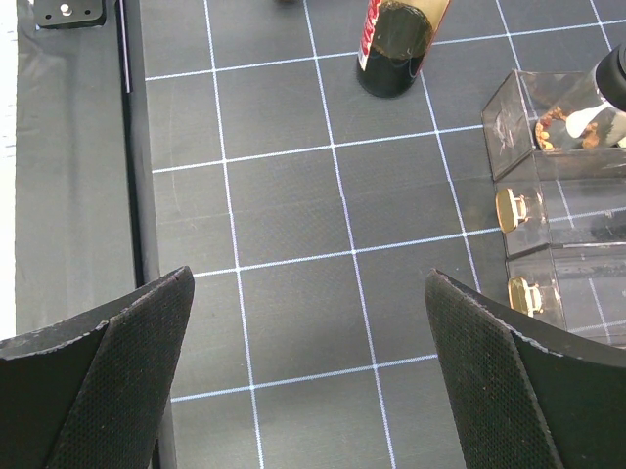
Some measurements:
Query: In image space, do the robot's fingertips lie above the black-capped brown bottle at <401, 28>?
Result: no
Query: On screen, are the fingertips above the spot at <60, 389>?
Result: yes
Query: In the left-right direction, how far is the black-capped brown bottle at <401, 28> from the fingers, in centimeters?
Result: right 7.2
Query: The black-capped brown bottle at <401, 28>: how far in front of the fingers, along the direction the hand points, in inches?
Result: 9.5
